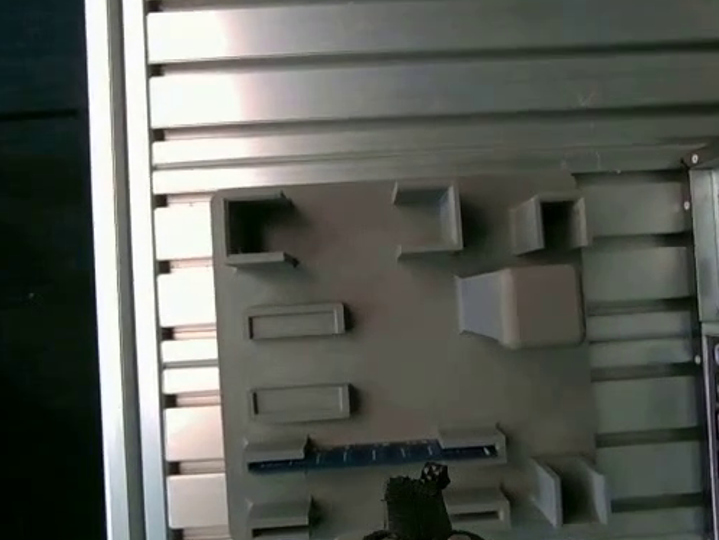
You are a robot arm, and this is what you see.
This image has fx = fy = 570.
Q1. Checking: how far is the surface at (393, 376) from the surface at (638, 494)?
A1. About 16.6 centimetres apart.

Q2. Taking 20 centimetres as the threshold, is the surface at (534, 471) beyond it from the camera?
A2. yes

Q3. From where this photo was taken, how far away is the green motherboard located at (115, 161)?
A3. I'd need a view that shows the green motherboard, and this one doesn't.

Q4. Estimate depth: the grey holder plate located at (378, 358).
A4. About 33.4 centimetres from the camera.

